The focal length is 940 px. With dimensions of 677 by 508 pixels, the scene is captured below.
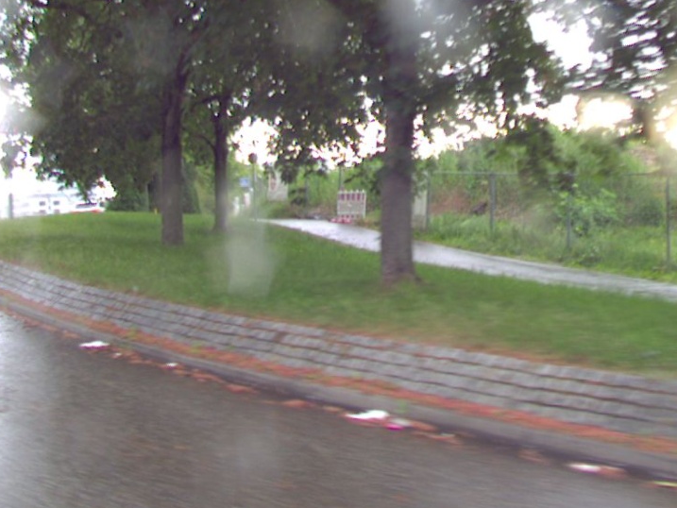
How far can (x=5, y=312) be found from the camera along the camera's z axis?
41.5 ft

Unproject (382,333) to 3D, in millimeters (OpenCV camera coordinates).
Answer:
(375, 643, 7899)

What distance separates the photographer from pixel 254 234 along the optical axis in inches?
1099

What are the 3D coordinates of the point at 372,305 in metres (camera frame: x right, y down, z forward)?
(0.32, 0.47, 8.84)

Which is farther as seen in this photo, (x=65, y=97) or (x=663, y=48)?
(x=65, y=97)

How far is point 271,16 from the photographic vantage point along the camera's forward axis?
11823 millimetres

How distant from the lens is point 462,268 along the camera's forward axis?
1662 cm

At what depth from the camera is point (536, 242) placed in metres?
22.9

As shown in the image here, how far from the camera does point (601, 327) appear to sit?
23.9ft

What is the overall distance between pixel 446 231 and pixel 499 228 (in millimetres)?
2561

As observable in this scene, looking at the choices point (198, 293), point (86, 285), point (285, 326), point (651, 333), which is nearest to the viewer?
point (651, 333)

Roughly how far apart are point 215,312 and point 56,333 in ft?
8.51

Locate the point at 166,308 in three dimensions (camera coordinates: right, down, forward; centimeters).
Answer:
(-180, 55, 994)

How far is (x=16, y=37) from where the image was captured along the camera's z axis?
20.9 metres

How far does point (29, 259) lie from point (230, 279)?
501 cm

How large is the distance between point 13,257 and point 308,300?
820 cm

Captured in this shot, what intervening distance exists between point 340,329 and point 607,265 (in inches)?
504

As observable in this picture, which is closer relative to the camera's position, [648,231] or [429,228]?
[648,231]

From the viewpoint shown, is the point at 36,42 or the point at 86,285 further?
the point at 36,42

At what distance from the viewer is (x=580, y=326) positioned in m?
7.47

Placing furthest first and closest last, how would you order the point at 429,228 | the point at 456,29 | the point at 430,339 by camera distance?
the point at 429,228 > the point at 456,29 > the point at 430,339

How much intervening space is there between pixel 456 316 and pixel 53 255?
29.6 feet

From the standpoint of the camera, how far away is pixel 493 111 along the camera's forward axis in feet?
42.7
